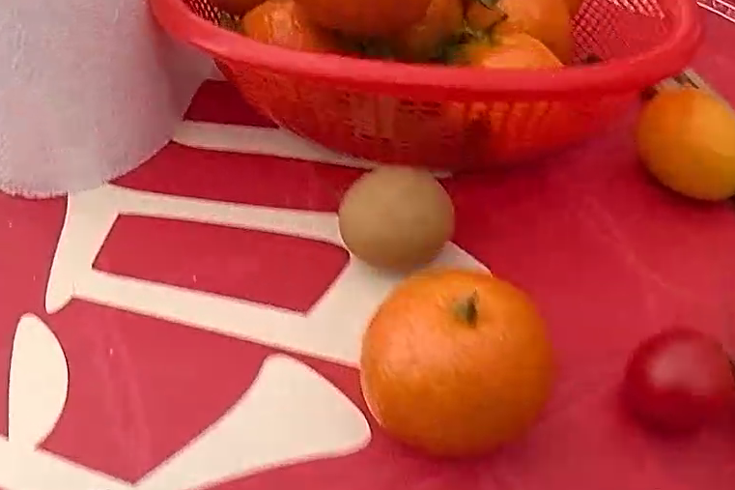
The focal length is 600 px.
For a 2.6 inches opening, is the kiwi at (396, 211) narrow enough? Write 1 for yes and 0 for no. 1
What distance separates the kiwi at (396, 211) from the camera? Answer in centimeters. 13.1
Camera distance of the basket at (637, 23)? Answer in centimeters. 16.9
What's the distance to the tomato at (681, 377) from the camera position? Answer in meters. 0.111
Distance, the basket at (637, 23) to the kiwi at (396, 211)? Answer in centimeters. 12.1
